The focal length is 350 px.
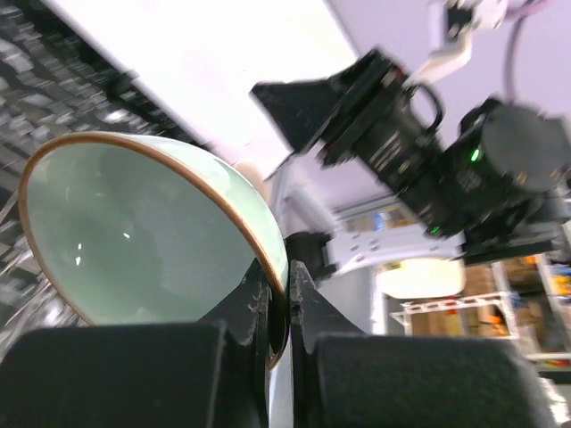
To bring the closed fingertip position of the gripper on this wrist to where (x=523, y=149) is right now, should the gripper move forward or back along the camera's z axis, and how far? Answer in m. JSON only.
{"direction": "forward", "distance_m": 0.055}

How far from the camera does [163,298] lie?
158mm

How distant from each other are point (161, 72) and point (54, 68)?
0.127 meters

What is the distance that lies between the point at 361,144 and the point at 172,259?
0.188 meters

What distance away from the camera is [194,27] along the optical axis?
47.7 centimetres

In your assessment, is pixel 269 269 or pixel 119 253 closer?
pixel 269 269

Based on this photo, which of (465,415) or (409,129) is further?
(409,129)

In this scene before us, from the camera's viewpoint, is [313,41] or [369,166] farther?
[313,41]

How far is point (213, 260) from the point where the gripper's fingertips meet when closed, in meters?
0.032

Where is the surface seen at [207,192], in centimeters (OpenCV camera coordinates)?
(-2.2, -0.7, 9.8)

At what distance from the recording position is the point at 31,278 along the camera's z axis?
13.29 inches

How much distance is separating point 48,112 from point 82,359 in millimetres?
464

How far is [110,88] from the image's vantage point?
0.469m

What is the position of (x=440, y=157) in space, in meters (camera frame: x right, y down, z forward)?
(0.113, -0.044, 0.256)

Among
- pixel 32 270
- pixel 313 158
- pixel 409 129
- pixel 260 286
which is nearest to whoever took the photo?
pixel 260 286

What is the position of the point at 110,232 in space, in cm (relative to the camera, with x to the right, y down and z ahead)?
(-7.4, 0.6, 14.5)

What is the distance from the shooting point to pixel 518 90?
61.4 centimetres

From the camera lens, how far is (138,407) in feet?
0.095

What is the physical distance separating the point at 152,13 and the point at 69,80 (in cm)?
13.6

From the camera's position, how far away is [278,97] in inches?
11.75

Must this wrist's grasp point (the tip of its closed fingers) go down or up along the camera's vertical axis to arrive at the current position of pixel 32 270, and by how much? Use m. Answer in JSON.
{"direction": "down", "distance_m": 0.034}

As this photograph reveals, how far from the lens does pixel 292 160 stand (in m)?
0.829

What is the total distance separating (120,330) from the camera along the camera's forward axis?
0.109 ft

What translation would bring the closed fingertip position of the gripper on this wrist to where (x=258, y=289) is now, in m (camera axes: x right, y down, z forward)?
(-0.006, 0.002, -0.047)

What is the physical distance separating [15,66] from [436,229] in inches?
18.41

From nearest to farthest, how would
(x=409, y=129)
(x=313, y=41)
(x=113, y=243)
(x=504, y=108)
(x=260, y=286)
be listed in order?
(x=260, y=286) → (x=113, y=243) → (x=504, y=108) → (x=409, y=129) → (x=313, y=41)

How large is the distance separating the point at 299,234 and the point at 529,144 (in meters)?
0.353
